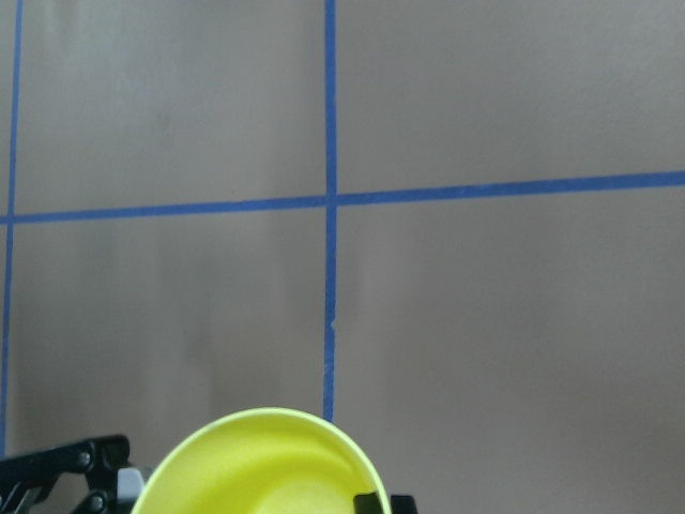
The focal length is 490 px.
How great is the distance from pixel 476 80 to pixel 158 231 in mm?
324

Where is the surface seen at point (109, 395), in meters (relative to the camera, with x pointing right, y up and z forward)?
(-0.237, -0.143, 0.502)

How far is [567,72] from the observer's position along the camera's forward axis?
1.179 feet

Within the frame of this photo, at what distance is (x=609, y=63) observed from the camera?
1.146ft

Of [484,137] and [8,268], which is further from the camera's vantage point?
[8,268]

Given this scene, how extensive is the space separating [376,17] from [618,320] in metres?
0.30

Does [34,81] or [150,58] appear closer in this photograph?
[150,58]

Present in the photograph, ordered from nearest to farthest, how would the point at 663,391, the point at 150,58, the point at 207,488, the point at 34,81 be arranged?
the point at 207,488, the point at 663,391, the point at 150,58, the point at 34,81

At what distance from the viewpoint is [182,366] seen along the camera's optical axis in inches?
18.52

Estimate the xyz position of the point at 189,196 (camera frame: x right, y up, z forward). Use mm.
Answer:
(-147, 57, 476)

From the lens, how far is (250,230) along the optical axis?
45.0 cm

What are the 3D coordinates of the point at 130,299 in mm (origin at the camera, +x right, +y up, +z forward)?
(-214, -45, 498)

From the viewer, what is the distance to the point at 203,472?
20.5 cm

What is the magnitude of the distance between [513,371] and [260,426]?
0.745ft

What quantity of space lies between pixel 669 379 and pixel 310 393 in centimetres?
26.5

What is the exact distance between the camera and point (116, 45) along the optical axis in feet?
1.70

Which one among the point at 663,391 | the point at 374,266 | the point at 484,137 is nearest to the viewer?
the point at 663,391

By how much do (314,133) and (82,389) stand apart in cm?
35.9

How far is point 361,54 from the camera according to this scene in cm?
41.9

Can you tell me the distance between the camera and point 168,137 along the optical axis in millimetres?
489

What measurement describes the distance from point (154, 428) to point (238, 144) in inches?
11.26

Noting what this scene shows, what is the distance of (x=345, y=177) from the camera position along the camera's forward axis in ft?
1.38

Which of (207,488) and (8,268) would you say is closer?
(207,488)
